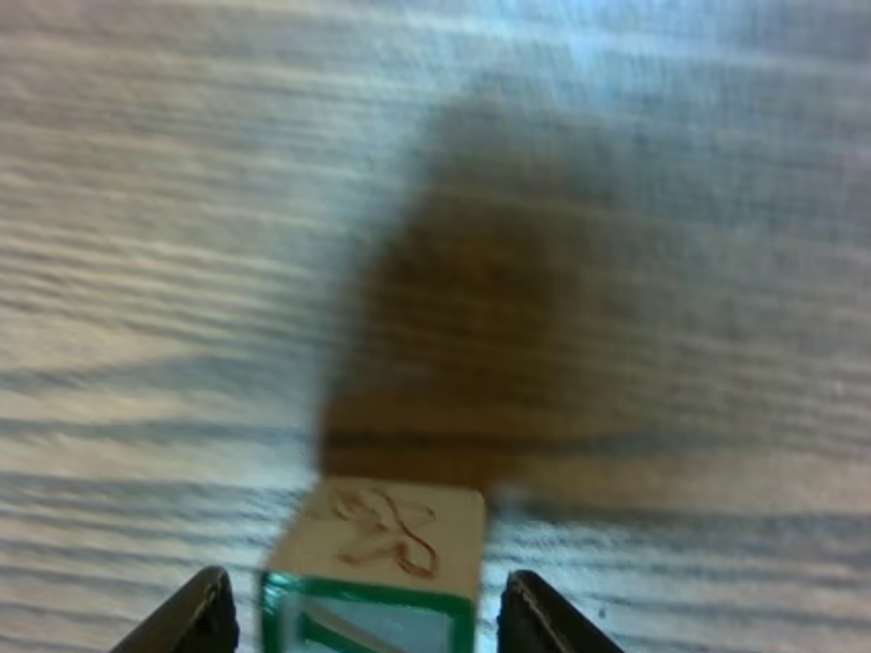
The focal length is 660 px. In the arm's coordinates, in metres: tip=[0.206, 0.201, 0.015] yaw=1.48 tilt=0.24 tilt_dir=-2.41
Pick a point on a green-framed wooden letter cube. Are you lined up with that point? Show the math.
Green-framed wooden letter cube: pixel (373, 568)
Spot straight below the gripper: (362, 605)
Offset right in the picture ≈ 0.002 m
Offset up in the picture ≈ 0.008 m
Picture right, in the arm's axes = (cos(yaw), sin(yaw)) = (cos(1.48), sin(1.48)) = (0.091, 0.996)
Picture up, in the arm's axes = (-sin(yaw), cos(yaw)) = (-0.996, 0.091)
Move = offset right * picture right + offset up * picture up = 0.002 * (0.091, 0.996) + 0.008 * (-0.996, 0.091) = (-0.008, 0.003) m
New position = tip + move = (0.206, 0.201) + (-0.008, 0.003) = (0.198, 0.204) m
Distance to move = sqrt((-0.008)^2 + 0.003^2) = 0.009 m
Lined up (within 0.02 m)? 0.009 < 0.02, so yes
